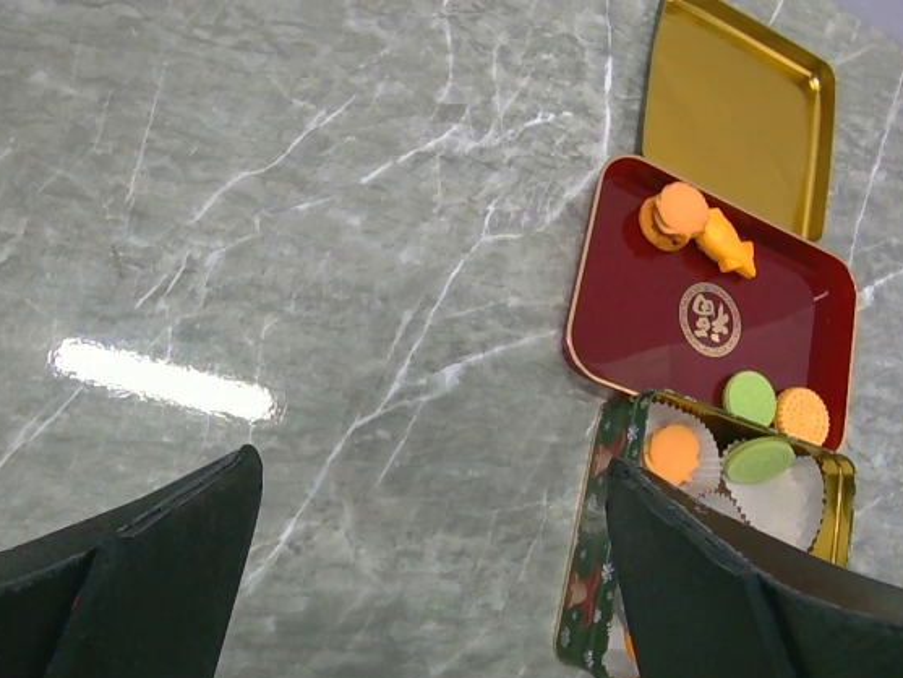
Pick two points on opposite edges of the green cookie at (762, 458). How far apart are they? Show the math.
True size ≈ 4.8 cm
Edge pixels: (723, 472), (794, 448)
Size in the image = sqrt((794 - 723)^2 + (472 - 448)^2) = 75 px
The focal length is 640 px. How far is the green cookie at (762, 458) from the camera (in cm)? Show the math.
Distance from the camera = focal length * true size / size in the image = 640 * 4.8 / 75 = 41.0 cm
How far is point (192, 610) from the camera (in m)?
0.11
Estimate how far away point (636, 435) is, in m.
0.37
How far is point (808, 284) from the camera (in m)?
0.50
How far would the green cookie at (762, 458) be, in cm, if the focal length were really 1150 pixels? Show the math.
Distance from the camera = focal length * true size / size in the image = 1150 * 4.8 / 75 = 73.6 cm
